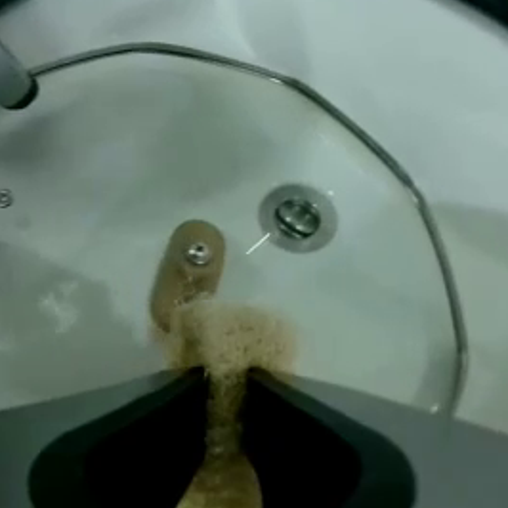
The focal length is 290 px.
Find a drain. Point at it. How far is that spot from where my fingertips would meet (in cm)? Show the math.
Where the fingertips would meet: pixel (209, 369), depth ≈ 10.7 cm
Drain: pixel (296, 216), depth ≈ 21.6 cm
Ahead = object depth - fingertip depth = 21.6 - 10.7 = 10.9 cm
Right of the fingertips ≈ 6.0 cm
Down from the fingertips ≈ -6.6 cm
Straight-line distance = √(ahead² + right² + down²) = √(10.9² + 6.0² + (-6.6)²) = 14.1 cm
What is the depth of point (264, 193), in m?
0.23
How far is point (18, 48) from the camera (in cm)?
18.0
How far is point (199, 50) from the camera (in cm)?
24.4
